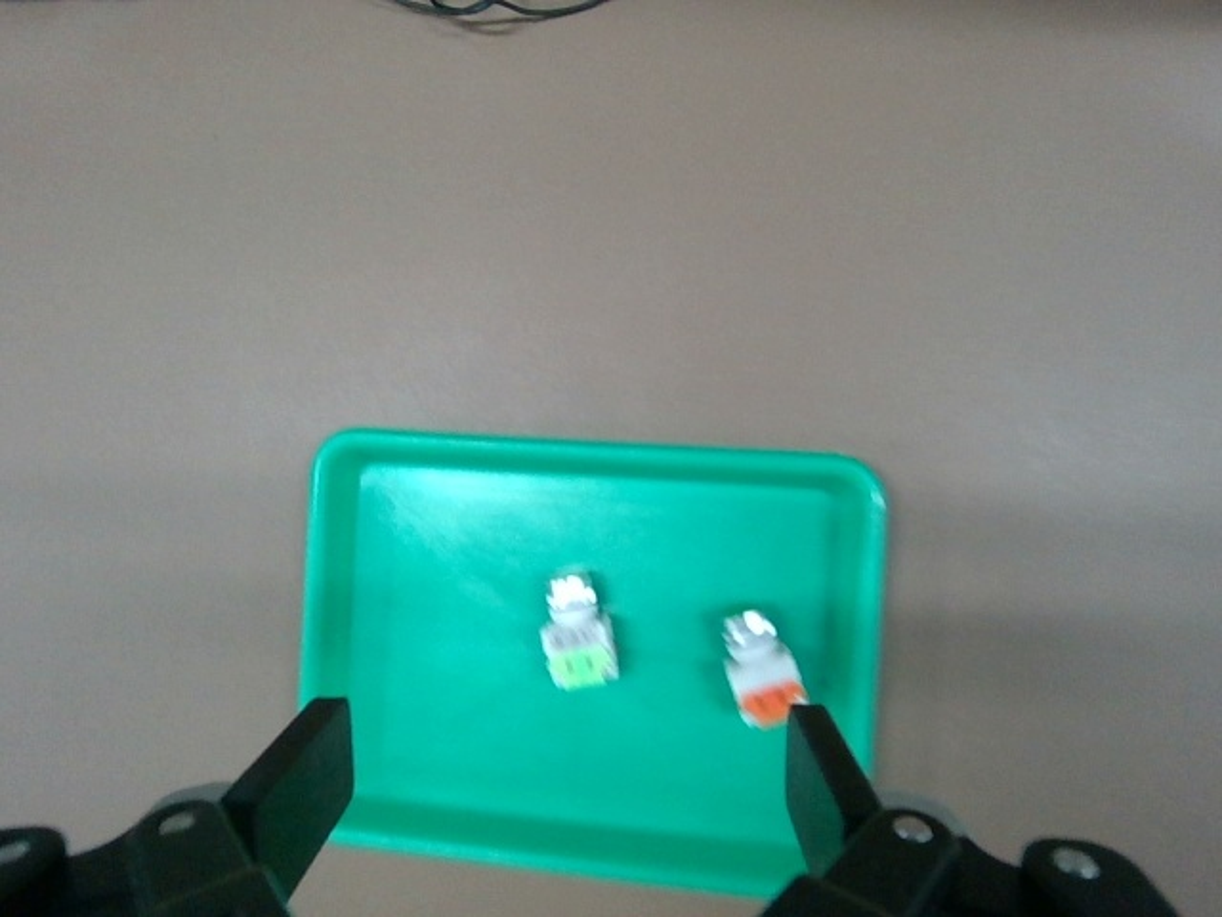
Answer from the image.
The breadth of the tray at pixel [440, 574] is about 13.3 in.
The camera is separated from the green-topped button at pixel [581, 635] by 16.5 in.
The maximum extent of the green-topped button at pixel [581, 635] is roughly 2.5 in.
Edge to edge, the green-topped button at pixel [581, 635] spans 1.6 in.
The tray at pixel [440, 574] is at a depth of 18.0 in.
